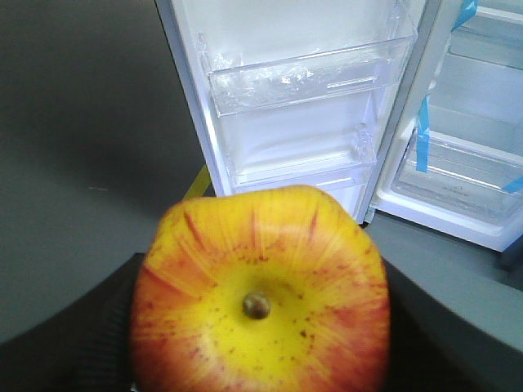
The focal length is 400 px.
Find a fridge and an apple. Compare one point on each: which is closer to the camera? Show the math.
Fridge: pixel (384, 104), depth ≈ 70.5 cm
Apple: pixel (262, 291), depth ≈ 9.6 cm
Compare the depths: 9.6 < 70.5
Closer to the camera: apple
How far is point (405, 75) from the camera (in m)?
0.67
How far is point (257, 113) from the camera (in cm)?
68.7
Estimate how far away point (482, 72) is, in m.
1.13
